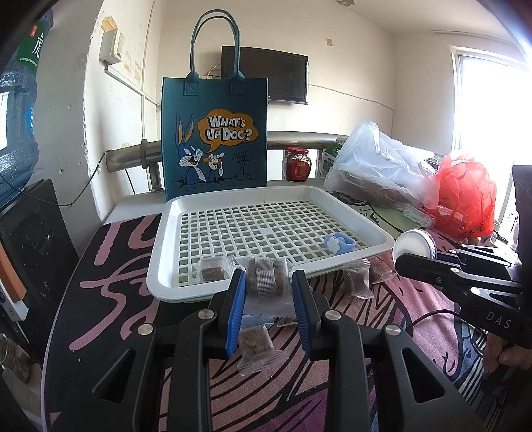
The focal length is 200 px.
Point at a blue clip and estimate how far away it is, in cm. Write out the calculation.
Position in the image: (339, 242)
Edges: (325, 246), (354, 239)
Size in pixels = √((354 − 325)² + (246 − 239)²) = 30 px
Physical size ≈ 4.1 cm
Distance from the camera = focal length × physical size ÷ size in pixels = 200 × 4.1 ÷ 30 = 27.3 cm
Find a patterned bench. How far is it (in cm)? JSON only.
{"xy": [109, 282], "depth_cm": 19.7}
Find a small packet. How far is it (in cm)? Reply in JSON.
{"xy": [213, 274], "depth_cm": 20.1}
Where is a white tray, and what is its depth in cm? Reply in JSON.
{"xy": [265, 231], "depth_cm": 31.0}
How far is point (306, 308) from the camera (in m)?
0.083
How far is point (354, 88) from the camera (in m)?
1.660
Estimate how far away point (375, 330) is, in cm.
7.0
